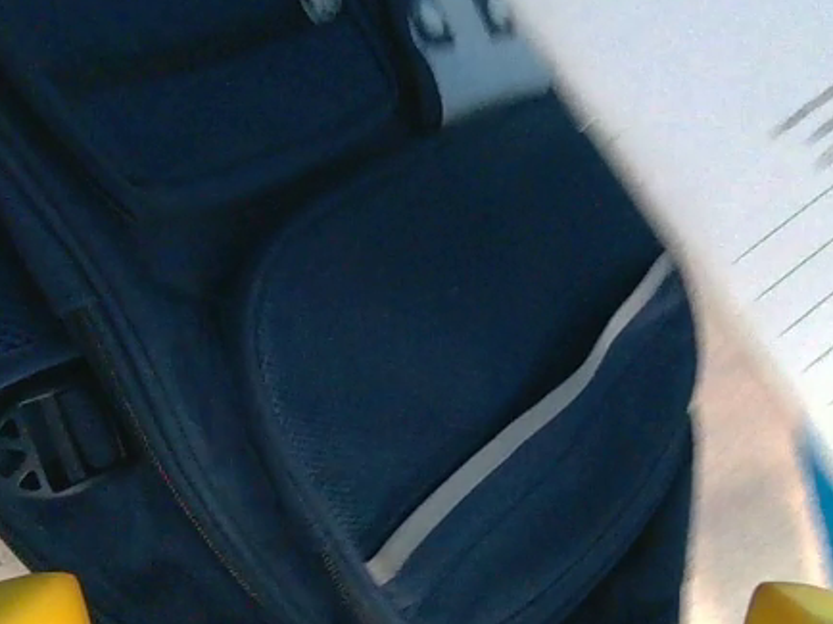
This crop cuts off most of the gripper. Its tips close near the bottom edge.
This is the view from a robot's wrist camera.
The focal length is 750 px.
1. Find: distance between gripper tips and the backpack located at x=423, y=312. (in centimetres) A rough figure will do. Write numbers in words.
sixteen centimetres
